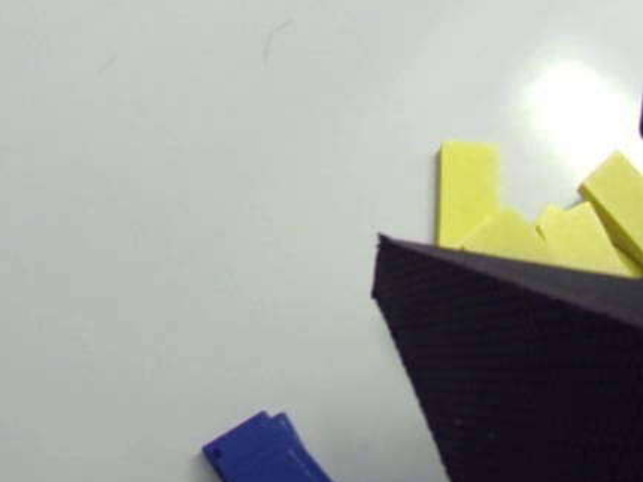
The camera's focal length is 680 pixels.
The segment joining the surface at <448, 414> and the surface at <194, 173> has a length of 149 millimeters.
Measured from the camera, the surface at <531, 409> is 80 millimeters away.
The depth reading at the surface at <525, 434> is 81 millimeters.
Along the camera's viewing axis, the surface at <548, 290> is 79 millimeters out.
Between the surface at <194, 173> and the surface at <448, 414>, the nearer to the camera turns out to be the surface at <448, 414>.
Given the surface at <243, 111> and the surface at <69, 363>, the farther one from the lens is the surface at <243, 111>.
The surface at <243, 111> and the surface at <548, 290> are 175 millimeters apart.
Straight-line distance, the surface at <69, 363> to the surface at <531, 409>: 156 millimeters.
